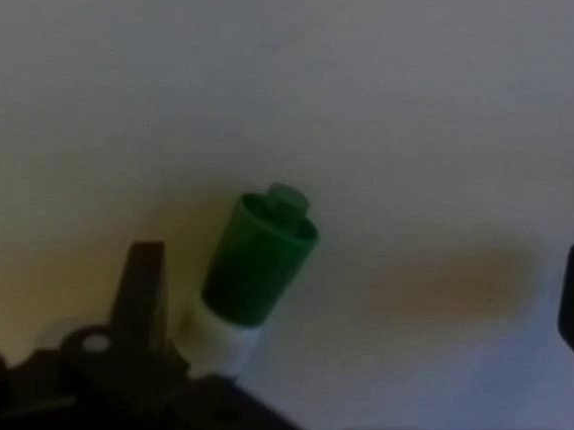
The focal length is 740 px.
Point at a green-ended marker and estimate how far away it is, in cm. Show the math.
Pixel: (270, 233)
Opposite edges: (211, 261), (277, 301)
Apparent span = sqrt((277 - 211)^2 + (301 - 261)^2) = 77 px
Real span ≈ 1.6 cm
Depth = focal length * real span / apparent span = 740 * 1.6 / 77 = 15.4 cm
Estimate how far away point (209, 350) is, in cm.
16.2
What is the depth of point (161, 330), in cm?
13.9
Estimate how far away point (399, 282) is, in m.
0.17
